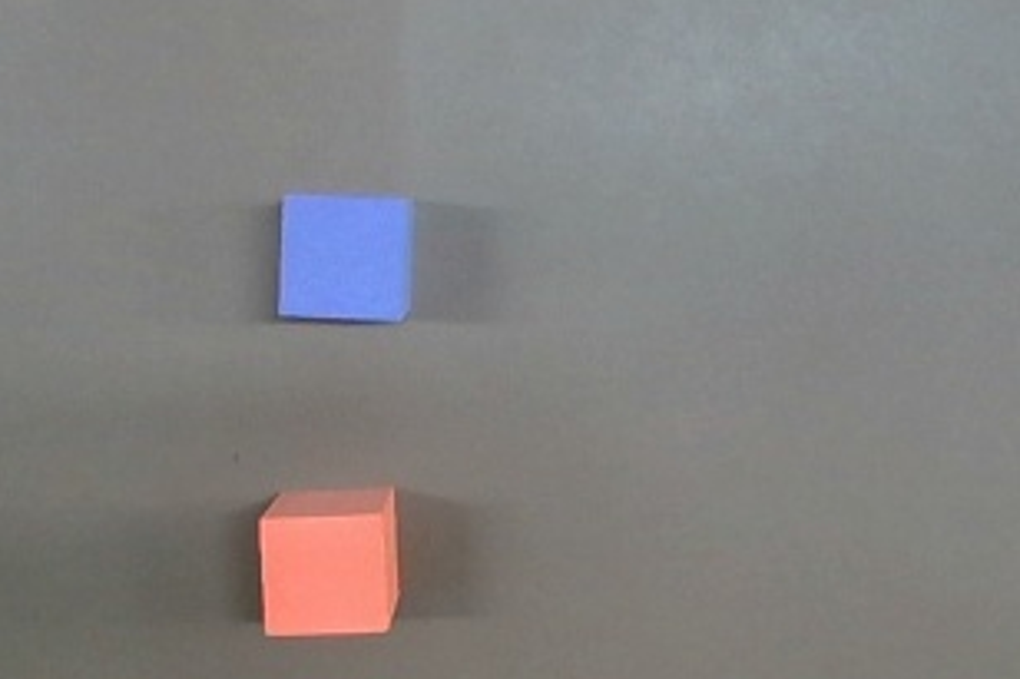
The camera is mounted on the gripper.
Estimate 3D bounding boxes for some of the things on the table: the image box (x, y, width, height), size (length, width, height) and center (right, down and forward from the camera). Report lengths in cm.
1. orange cube: [258, 487, 143, 149], [6.7, 6.6, 6.1], [-9.1, 11.3, 68.4] cm

